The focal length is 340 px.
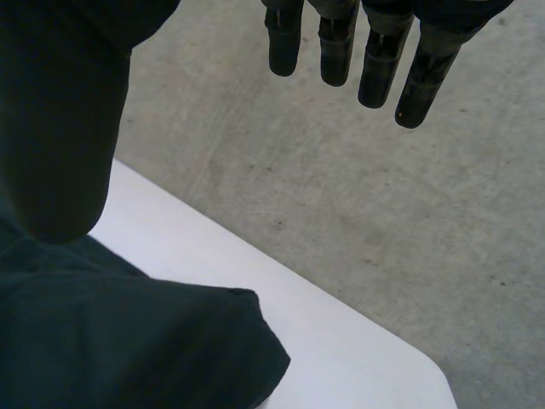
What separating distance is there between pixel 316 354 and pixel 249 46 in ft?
1.94

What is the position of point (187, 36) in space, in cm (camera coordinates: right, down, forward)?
(-17.4, -35.2, 71.0)

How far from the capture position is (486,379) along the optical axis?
68.3 cm

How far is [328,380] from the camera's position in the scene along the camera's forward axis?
19.31 inches

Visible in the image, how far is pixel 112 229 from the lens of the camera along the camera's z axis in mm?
571

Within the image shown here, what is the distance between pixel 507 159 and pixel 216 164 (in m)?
0.57

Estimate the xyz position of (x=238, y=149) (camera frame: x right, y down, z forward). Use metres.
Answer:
(-0.068, -0.113, 0.727)

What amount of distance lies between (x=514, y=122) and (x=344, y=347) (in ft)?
1.63

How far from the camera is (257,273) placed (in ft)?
2.20

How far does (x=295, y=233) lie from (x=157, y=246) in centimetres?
28.9

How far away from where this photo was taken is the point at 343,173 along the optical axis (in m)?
0.68

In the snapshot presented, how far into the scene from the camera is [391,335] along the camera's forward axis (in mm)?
694

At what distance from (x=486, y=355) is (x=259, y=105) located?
69.0 cm

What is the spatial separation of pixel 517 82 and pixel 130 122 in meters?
0.78

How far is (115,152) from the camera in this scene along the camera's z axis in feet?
2.64

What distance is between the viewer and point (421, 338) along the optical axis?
70.1 centimetres

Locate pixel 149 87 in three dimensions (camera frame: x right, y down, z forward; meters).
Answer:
(-0.270, -0.258, 0.753)

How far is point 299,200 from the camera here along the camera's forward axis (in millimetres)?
714

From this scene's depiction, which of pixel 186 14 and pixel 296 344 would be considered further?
pixel 186 14
